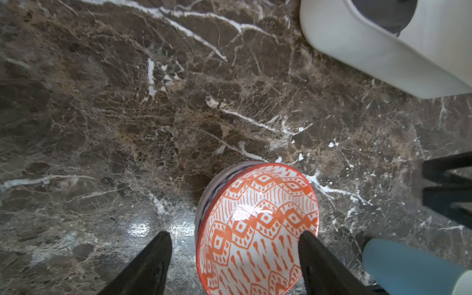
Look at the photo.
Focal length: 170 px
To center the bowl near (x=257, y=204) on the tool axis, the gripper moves 1.0 inches to the right and 1.3 inches down.
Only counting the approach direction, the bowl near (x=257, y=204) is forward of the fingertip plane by 2.4 inches.
